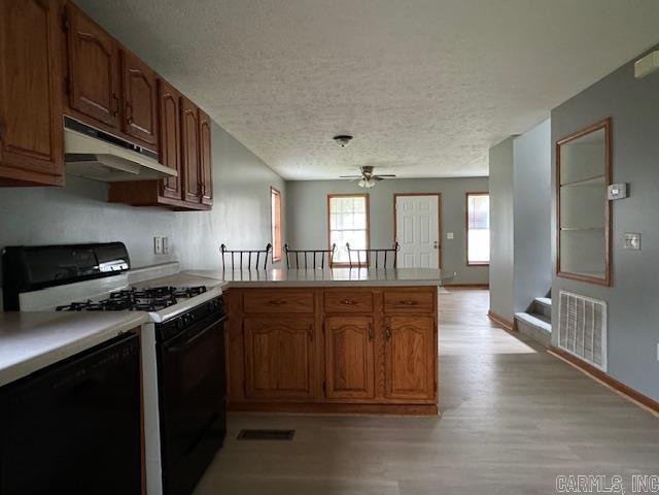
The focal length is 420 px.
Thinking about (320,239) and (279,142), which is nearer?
(279,142)

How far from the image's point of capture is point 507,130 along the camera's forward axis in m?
4.66

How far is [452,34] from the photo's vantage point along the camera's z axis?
2408 millimetres

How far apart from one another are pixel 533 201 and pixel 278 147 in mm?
3198

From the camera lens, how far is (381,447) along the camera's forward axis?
232cm

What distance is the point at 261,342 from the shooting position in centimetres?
270

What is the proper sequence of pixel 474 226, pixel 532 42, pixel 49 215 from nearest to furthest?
pixel 49 215 < pixel 532 42 < pixel 474 226

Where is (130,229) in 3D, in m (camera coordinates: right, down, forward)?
(-1.26, -0.11, 2.65)

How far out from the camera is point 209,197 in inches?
127

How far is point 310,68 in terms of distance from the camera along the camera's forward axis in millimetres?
2871

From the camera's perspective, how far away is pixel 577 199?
385 cm

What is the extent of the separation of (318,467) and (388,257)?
651 centimetres

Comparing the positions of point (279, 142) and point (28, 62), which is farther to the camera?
point (279, 142)

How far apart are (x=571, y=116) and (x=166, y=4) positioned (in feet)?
10.8

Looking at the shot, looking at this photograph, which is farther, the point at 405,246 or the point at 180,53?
the point at 405,246

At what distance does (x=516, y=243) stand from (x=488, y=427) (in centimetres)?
286

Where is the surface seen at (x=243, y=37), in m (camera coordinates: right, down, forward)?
(-0.50, -1.21, 2.40)

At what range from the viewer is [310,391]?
8.85ft

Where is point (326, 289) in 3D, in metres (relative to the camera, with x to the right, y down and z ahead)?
(-0.02, 0.26, 2.63)

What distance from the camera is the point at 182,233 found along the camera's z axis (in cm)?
344

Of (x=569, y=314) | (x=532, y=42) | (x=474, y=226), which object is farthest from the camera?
(x=474, y=226)

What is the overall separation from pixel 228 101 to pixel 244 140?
1.47 m

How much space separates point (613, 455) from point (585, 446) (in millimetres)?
131
